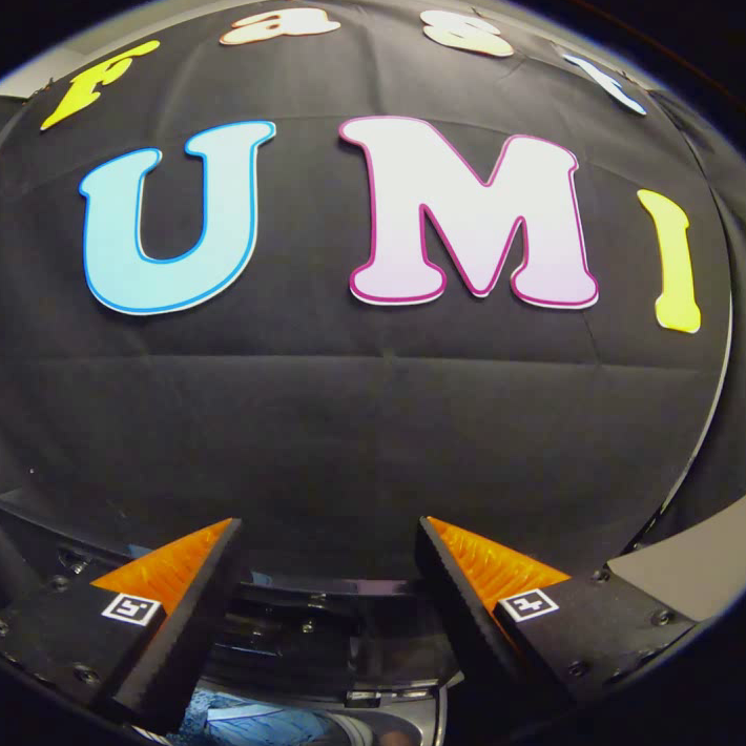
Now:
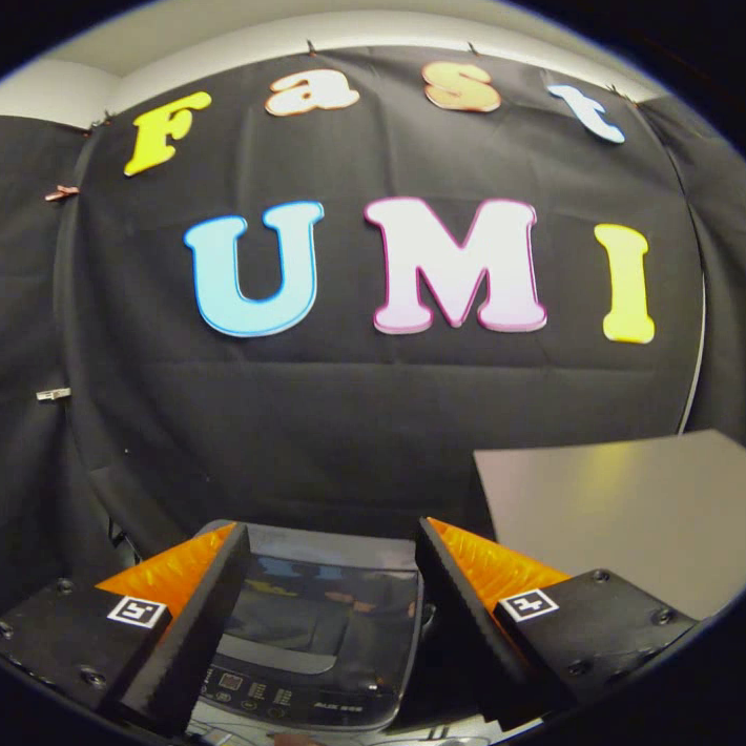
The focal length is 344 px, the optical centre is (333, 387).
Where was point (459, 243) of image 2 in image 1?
[483, 177]
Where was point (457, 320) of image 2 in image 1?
[482, 288]
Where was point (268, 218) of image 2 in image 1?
[193, 144]
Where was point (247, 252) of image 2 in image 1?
[157, 192]
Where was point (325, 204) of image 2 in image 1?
[279, 123]
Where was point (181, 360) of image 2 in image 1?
[68, 357]
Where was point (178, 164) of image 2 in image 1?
[98, 107]
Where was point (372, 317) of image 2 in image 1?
[348, 281]
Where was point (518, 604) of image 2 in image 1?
on the gripper
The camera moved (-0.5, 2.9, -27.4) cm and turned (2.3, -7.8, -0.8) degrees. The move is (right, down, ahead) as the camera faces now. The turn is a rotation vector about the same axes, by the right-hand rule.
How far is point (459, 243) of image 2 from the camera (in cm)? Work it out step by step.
In image 1: (483, 177)
Lens distortion: too large to triangulate
Depth ≈ 60.6 cm
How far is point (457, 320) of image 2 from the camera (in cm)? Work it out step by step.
In image 1: (482, 288)
Lens distortion: too large to triangulate
Depth ≈ 64.6 cm
